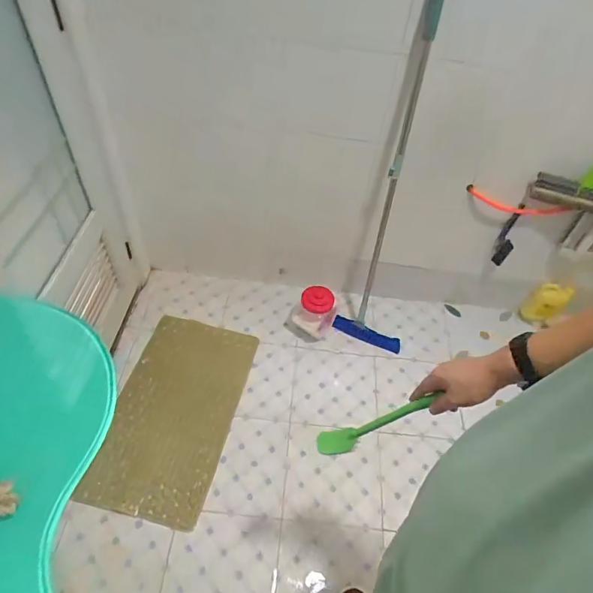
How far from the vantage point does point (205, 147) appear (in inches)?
46.29

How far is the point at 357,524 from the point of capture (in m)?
1.27

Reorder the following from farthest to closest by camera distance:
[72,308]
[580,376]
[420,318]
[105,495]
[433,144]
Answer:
[420,318] → [72,308] → [105,495] → [433,144] → [580,376]

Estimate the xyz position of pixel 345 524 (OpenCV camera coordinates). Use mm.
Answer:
(144, 668, 1270)

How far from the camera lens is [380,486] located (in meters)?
1.34

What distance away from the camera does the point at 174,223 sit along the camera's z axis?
162.0 cm

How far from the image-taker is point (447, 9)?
718 mm

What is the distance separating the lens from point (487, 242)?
1474mm

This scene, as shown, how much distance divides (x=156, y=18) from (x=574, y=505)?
1017 mm

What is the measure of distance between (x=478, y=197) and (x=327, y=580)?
3.911 ft

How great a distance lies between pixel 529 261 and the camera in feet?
4.84

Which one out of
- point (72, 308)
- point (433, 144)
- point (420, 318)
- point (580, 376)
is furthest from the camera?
point (420, 318)

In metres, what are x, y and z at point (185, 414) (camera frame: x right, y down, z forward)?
(-0.405, 0.429, 1.574)

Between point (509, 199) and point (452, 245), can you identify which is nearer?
point (509, 199)

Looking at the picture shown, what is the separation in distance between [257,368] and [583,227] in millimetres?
1156

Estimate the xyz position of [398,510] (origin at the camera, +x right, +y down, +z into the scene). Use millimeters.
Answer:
(303, 638, 1289)

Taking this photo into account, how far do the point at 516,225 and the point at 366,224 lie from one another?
500mm

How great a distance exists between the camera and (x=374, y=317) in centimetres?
168.8

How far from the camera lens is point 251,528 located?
127.7 cm

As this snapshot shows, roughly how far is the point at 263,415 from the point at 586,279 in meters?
1.18

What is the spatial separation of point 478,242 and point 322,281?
0.68m

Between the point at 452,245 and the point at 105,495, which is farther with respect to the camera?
the point at 452,245
